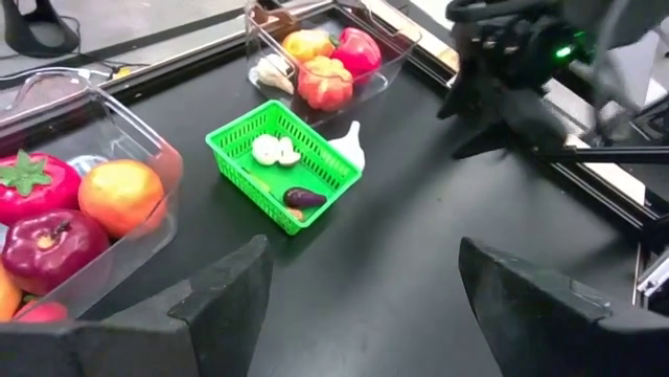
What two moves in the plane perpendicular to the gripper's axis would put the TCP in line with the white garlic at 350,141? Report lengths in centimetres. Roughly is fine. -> Shift 1 centimetre right and 4 centimetres down.
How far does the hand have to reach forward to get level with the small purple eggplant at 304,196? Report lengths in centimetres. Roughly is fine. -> Something like 28 centimetres.
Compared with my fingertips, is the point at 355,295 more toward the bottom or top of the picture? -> The point at 355,295 is closer to the bottom edge than the fingertips.
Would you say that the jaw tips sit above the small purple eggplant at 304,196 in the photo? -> No.
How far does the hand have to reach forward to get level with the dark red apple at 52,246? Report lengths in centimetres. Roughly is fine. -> Something like 12 centimetres.
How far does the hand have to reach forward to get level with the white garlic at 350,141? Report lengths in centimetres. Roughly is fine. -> Something like 36 centimetres.
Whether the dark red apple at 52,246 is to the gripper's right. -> No
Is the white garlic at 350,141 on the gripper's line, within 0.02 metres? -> No
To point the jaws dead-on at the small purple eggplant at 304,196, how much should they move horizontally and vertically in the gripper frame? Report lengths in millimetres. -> Move 50 millimetres left and 88 millimetres down.
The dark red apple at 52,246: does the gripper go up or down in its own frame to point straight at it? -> The gripper should go down.
